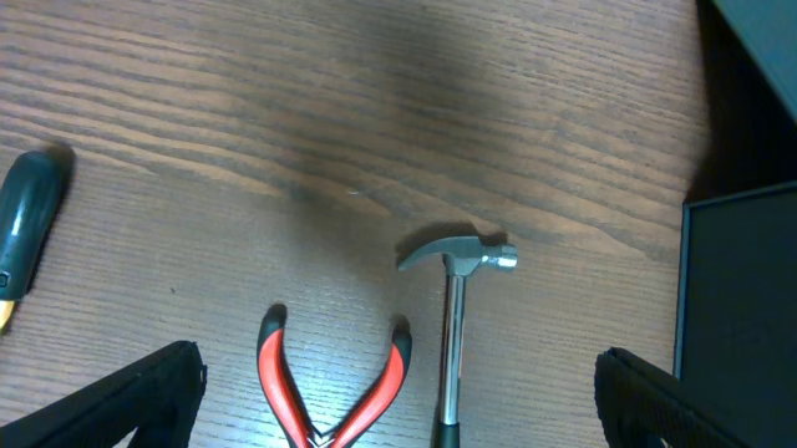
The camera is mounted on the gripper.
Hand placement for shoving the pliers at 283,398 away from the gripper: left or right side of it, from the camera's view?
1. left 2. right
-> 2
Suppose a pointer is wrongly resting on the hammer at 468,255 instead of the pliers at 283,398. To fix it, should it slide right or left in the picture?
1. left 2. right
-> 1
